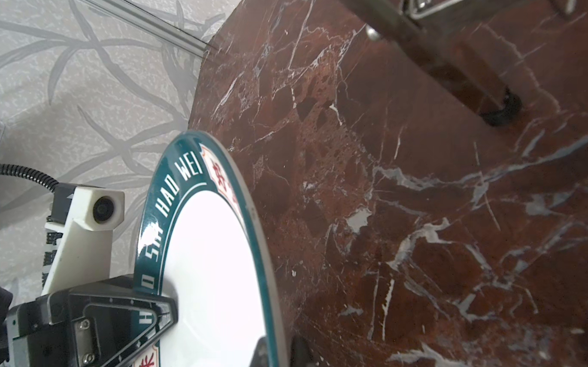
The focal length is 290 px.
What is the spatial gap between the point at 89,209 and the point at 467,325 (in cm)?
24.8

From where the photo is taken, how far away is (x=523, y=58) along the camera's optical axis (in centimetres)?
14.6

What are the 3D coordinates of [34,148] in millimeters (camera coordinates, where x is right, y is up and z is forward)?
(-534, 68, 566)

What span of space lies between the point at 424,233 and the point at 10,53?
0.790m

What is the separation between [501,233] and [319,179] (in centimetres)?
13.5

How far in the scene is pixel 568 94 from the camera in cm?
13.0

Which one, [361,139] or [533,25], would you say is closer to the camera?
[533,25]

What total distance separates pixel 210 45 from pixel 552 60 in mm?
657

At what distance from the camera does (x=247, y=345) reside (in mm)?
124

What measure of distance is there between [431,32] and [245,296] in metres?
0.119

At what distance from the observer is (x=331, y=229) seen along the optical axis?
224mm

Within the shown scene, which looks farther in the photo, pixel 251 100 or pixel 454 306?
pixel 251 100

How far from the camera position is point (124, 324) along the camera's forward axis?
8.13 inches

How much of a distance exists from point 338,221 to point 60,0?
0.761 meters

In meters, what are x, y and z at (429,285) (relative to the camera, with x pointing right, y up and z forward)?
(0.072, -0.051, 0.158)

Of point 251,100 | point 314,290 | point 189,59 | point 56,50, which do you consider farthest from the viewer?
point 189,59

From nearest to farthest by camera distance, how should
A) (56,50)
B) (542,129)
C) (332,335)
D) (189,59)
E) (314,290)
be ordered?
(542,129), (332,335), (314,290), (56,50), (189,59)

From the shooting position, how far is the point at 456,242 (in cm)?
15.2

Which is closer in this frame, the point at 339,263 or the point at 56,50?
the point at 339,263

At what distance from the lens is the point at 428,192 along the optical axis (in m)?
0.169

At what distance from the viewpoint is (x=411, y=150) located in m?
0.184

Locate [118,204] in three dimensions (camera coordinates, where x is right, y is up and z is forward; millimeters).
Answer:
(-145, -16, 231)

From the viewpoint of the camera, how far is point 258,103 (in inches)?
15.02
